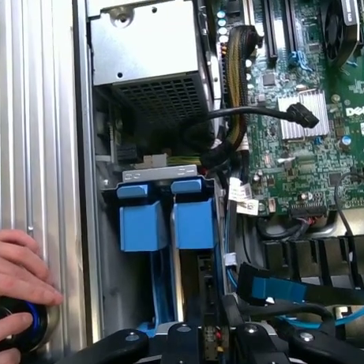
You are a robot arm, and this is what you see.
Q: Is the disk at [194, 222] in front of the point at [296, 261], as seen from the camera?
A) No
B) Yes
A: B) Yes
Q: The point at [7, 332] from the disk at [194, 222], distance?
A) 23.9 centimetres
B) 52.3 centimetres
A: A) 23.9 centimetres
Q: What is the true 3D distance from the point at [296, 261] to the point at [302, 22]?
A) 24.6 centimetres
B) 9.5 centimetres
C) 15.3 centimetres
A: A) 24.6 centimetres
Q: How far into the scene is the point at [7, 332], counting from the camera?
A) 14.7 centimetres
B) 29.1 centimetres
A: B) 29.1 centimetres
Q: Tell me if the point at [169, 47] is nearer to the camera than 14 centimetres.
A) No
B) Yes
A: A) No
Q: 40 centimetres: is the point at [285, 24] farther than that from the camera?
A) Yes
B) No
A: B) No
